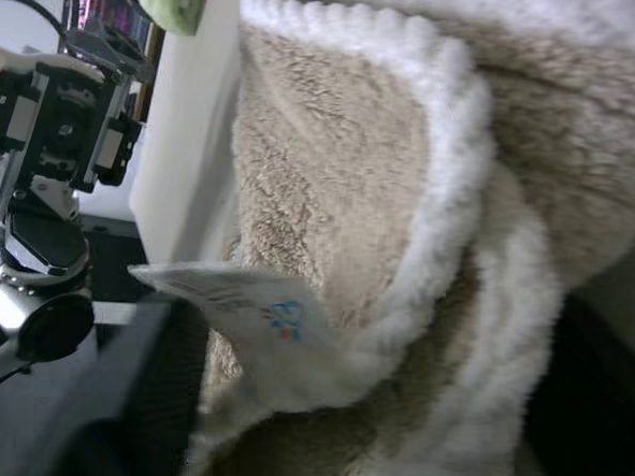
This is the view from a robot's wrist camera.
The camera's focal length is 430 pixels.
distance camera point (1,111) 0.187 meters.
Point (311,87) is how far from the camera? 0.093 meters.
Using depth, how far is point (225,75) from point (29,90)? 0.149 meters.
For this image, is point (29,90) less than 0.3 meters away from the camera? Yes.
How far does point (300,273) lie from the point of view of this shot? 0.107 meters.
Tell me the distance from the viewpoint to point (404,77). 0.064 meters.
